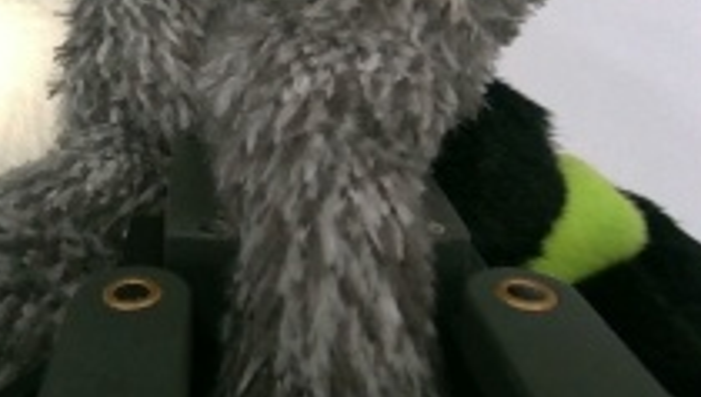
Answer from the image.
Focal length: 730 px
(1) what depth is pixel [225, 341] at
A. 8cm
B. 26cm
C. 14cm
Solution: A
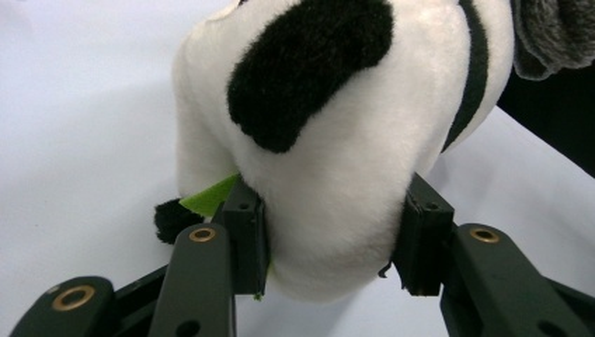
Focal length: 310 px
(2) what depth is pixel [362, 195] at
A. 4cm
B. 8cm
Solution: B
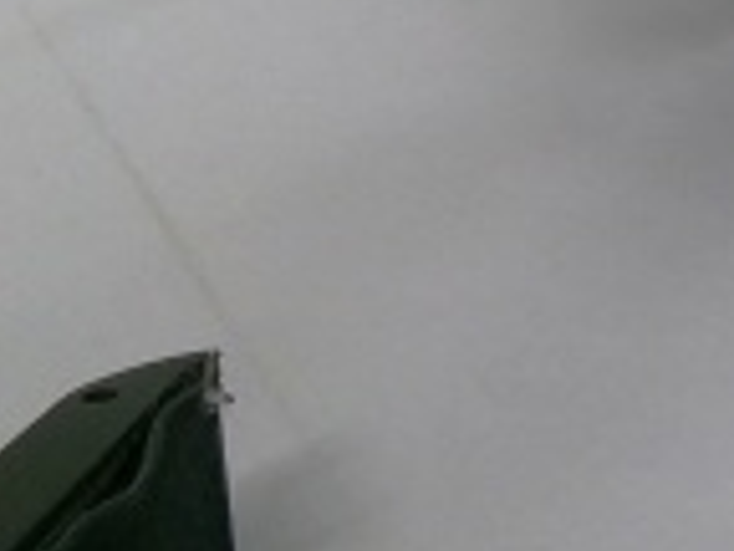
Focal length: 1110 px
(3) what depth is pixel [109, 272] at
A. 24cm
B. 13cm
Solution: B
